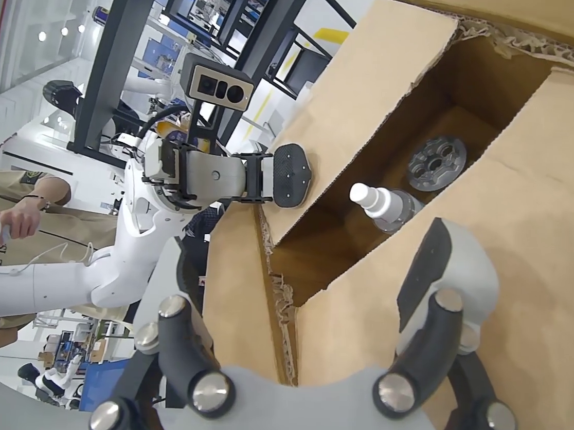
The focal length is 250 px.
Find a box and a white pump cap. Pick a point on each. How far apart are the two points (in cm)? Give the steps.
Box: at (321, 320), depth ≈ 17.8 cm
White pump cap: at (381, 203), depth ≈ 19.1 cm
Difference across the image ≈ 9.5 cm
Depth difference = 19.1 − 17.8 = 1.3 cm
Total distance = √(difference across the image² + depth difference²) = √(9.5² + 1.3²) = 9.6 cm
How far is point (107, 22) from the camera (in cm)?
51.1
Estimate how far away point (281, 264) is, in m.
0.239
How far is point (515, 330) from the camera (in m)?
0.090
